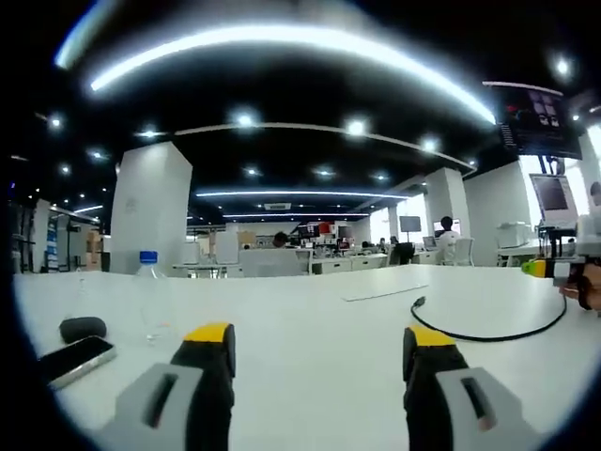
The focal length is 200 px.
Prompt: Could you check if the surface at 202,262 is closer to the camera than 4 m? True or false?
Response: true

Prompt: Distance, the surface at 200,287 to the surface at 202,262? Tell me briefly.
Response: Around 1.91 m.

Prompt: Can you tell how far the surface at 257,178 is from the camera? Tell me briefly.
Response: I'd say 4.79 m.

